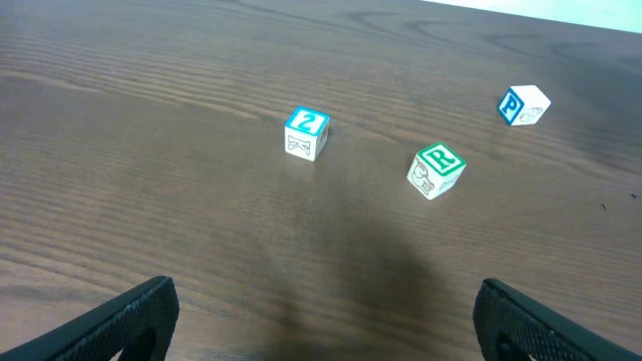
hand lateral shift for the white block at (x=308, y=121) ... left by 1.2 centimeters
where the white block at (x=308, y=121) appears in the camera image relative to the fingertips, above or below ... above
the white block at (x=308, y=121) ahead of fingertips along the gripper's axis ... 18.9 centimeters
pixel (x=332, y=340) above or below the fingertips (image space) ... below
